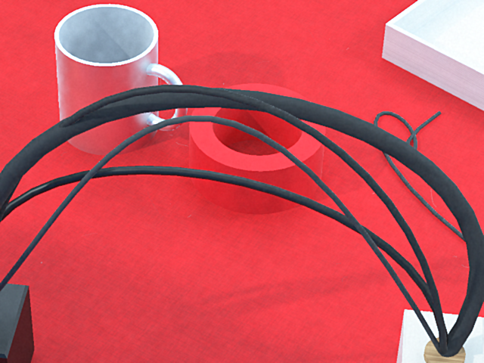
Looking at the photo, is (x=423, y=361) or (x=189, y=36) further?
(x=189, y=36)

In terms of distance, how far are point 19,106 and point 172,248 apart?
0.226m

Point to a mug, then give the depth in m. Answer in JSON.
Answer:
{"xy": [99, 81], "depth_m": 1.265}

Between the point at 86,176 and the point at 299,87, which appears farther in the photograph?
the point at 299,87

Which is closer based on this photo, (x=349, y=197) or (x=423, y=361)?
(x=423, y=361)

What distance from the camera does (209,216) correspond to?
1267 mm

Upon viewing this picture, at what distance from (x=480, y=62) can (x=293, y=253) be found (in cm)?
31.3

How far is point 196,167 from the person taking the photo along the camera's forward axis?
50.28 inches

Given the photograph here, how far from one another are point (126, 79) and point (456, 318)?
1.178 feet

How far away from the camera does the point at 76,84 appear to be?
1276mm

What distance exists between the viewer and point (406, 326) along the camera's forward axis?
107.4 cm

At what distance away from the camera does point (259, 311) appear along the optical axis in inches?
46.80

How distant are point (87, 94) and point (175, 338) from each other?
23.5 cm

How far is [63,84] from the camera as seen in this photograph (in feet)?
4.233

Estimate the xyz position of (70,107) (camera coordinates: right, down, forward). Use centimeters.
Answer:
(-14.5, -6.3, 129.9)

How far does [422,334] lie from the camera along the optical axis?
3.506ft

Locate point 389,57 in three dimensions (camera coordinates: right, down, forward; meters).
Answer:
(0.137, -0.115, 1.429)

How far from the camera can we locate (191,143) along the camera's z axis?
4.177 feet
